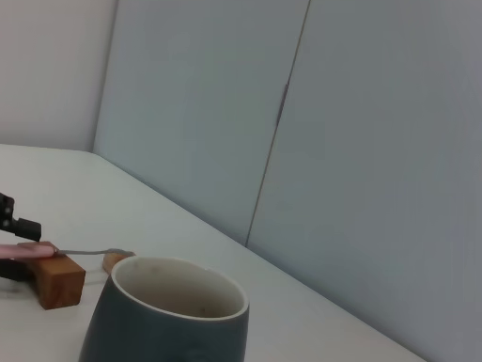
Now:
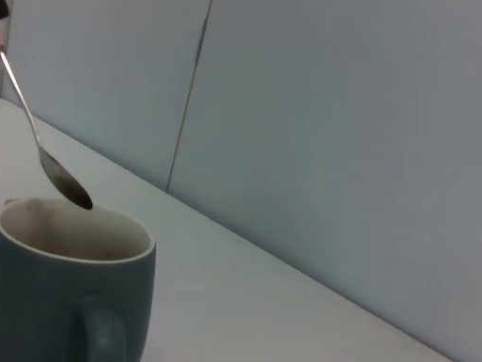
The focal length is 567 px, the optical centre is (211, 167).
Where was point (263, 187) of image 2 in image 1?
[342, 246]
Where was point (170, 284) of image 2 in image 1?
[254, 340]
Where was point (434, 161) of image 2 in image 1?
out of view
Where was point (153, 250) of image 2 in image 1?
[247, 310]
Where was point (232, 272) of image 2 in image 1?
[313, 330]
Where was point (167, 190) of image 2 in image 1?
[246, 244]
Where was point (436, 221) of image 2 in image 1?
out of view
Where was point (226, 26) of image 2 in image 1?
[306, 92]
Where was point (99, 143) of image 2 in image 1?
[181, 198]
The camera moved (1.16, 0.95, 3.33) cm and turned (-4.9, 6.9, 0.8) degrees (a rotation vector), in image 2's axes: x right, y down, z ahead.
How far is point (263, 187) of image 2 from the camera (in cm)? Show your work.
Same point in image 1: (342, 246)
Lens distortion: small
Corrected for the turn = (342, 246) rotated by (4.9, -6.9, -0.8) degrees = (272, 195)
Parallax in x = 272 - 263 = 9 px, too small to triangulate
Estimated depth ~ 57.9 cm
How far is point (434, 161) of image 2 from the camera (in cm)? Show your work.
Same point in image 1: out of view, so can't triangulate
Estimated depth ~ 46.0 cm
